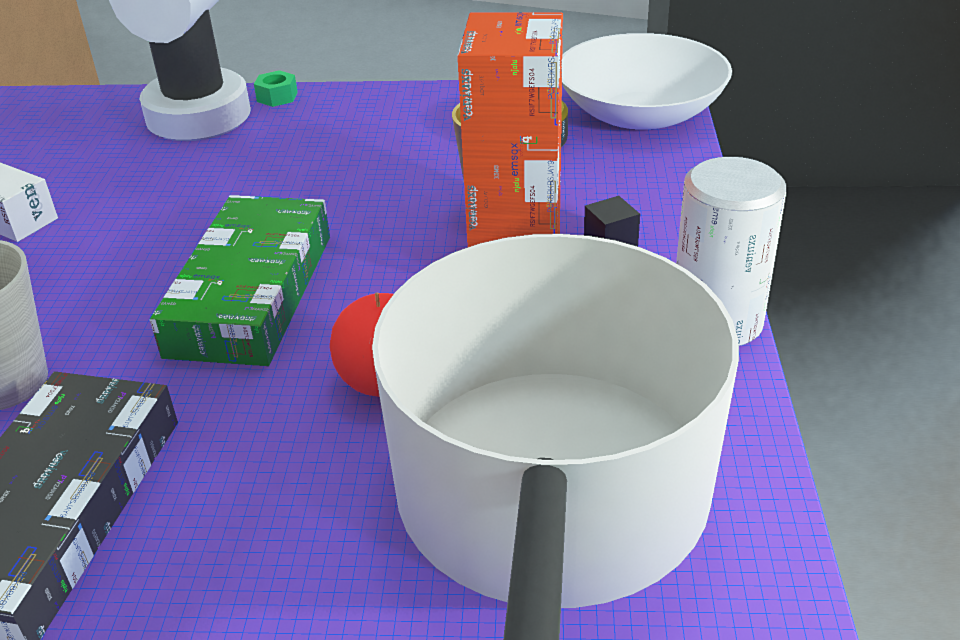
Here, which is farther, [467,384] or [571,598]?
[467,384]

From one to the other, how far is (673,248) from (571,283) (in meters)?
0.198

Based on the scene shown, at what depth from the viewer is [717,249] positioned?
0.677 metres

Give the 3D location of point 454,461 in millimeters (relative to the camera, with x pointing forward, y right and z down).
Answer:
(511, -13, 70)

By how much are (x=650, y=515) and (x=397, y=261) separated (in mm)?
370

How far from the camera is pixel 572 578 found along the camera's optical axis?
0.546m

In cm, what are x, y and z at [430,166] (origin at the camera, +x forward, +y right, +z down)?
(95.3, -4.6, -14.2)

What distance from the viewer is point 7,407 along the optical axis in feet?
2.323

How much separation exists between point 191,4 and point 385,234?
0.936 ft

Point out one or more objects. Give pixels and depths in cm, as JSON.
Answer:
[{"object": "can", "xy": [733, 235], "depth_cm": 66.7}, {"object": "box", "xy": [511, 123], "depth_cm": 70.8}]

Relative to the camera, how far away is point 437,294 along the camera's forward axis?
0.637 m

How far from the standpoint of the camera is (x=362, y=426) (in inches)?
26.83

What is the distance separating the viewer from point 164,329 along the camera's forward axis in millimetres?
725

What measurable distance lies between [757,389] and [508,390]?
168mm

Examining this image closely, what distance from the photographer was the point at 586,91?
1035mm

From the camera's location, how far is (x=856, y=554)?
1630mm

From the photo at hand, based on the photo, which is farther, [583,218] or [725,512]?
[583,218]
